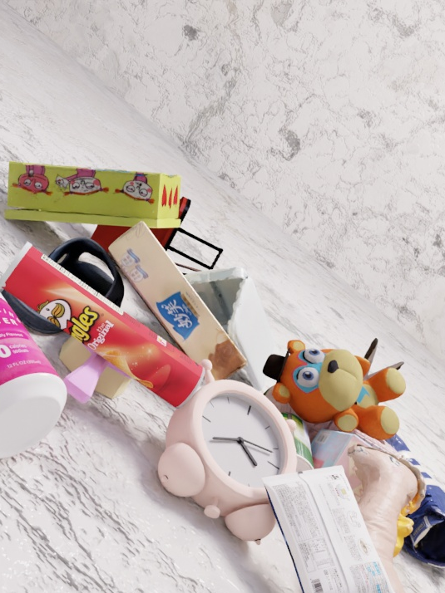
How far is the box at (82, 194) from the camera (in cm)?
105.4
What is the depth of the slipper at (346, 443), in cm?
101.0
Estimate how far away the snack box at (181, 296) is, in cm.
95.2
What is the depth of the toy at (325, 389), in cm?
95.2
